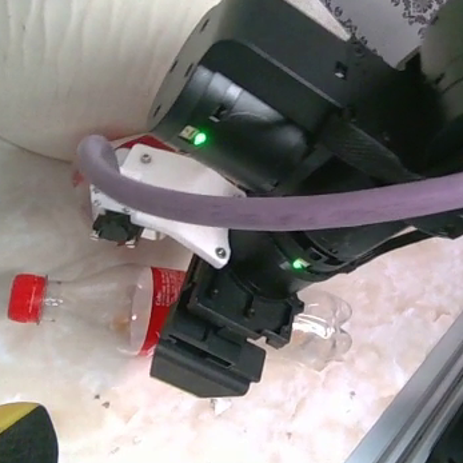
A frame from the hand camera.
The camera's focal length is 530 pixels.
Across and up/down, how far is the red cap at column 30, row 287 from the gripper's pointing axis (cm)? left by 18.3 cm, down by 10.2 cm
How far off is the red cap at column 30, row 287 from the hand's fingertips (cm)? 30.3 cm
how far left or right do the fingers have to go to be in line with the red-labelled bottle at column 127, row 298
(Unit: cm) left by 12.9 cm
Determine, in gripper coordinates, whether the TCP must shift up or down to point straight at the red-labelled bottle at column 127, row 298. down
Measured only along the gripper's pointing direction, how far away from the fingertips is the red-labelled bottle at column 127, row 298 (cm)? 23.8 cm
